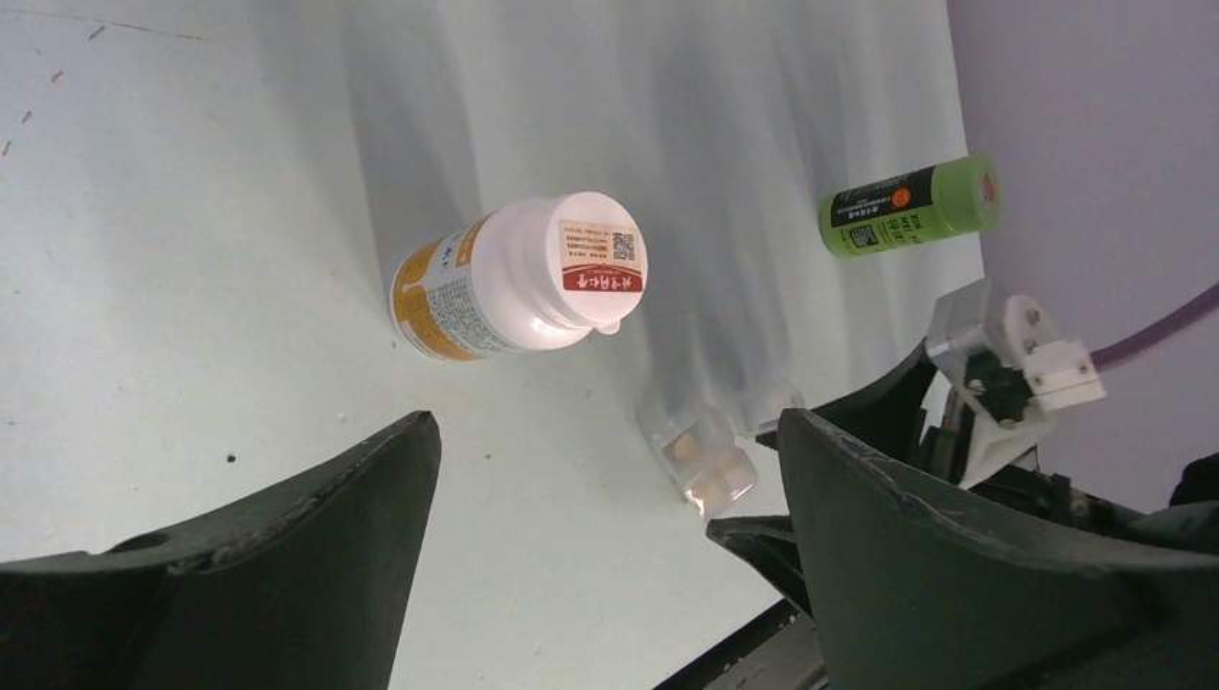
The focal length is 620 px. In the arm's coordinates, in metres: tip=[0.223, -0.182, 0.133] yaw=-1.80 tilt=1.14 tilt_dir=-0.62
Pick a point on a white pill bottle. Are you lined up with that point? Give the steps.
White pill bottle: pixel (531, 281)
Going straight down, the gripper lands at: (404, 425)
Offset right in the image: about -0.002 m
Offset up in the image: about 0.041 m
Image right, in the arm's axes = (cos(yaw), sin(yaw)) = (cos(-1.80), sin(-1.80)) = (-0.227, -0.974)
Image up, in the arm's axes = (-sin(yaw), cos(yaw)) = (0.974, -0.227)
Move = offset right * image right + offset up * image up = -0.002 * (-0.227, -0.974) + 0.041 * (0.974, -0.227) = (0.040, -0.007) m
Goal = tip + move = (0.223, -0.182) + (0.040, -0.007) = (0.263, -0.189) m
Length of the move = sqrt(0.040^2 + (-0.007)^2) = 0.041 m
Lined up (within 0.02 m)? 0.041 >= 0.02, so no
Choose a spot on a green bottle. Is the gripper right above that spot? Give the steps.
Green bottle: pixel (929, 204)
Going straight down, the gripper lands at: (404, 425)
Offset right in the image: about 0.309 m
Offset up in the image: about 0.141 m
Image right, in the arm's axes = (cos(yaw), sin(yaw)) = (cos(-1.80), sin(-1.80)) = (-0.227, -0.974)
Image up, in the arm's axes = (-sin(yaw), cos(yaw)) = (0.974, -0.227)
Move = offset right * image right + offset up * image up = 0.309 * (-0.227, -0.974) + 0.141 * (0.974, -0.227) = (0.067, -0.333) m
Goal = tip + move = (0.223, -0.182) + (0.067, -0.333) = (0.290, -0.515) m
Length of the move = sqrt(0.067^2 + (-0.333)^2) = 0.340 m
Lined up (within 0.02 m)? 0.340 >= 0.02, so no
